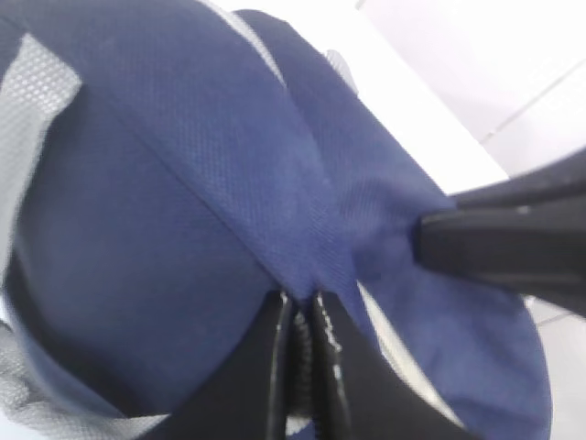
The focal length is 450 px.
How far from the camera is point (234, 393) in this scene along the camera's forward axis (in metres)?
0.074

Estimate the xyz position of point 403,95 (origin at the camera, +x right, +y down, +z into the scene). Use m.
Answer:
(0.180, -0.178, 0.737)

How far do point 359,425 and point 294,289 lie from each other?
4.4cm

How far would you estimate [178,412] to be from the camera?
2.70 inches

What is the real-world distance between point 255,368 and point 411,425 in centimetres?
2.9

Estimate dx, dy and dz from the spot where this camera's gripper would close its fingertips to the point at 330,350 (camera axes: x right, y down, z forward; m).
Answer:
(0.005, -0.007, -0.033)

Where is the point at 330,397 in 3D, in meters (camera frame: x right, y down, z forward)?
(0.006, 0.032, 0.075)

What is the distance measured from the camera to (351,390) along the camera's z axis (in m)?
0.074

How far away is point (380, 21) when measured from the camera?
796mm

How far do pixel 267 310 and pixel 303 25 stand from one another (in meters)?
0.657

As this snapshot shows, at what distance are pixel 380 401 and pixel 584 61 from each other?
0.769 meters

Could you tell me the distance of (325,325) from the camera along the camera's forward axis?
0.315 feet

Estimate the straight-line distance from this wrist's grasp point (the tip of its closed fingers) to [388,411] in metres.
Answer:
0.054

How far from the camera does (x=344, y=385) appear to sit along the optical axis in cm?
7.5

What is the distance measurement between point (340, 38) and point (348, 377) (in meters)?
0.717

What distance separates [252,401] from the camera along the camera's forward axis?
2.81 inches

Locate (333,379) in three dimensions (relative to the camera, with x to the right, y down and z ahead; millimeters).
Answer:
(7, 30, 78)

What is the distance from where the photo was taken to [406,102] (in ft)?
2.392

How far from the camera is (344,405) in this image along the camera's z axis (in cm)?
6.9
